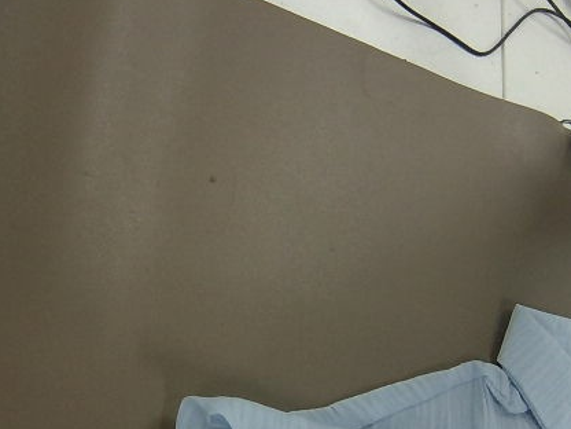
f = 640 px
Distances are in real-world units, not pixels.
How far apart, point to point, are point (x=445, y=352) and point (x=190, y=39)?
About 0.211 metres.
Compared with point (x=347, y=4), is point (x=19, y=129) farther from the camera?
No.
Does the camera see point (x=100, y=205) from a shorter distance than point (x=445, y=352)?
Yes.
Distance, point (x=347, y=4) to point (x=19, y=129)?
About 0.347 metres.
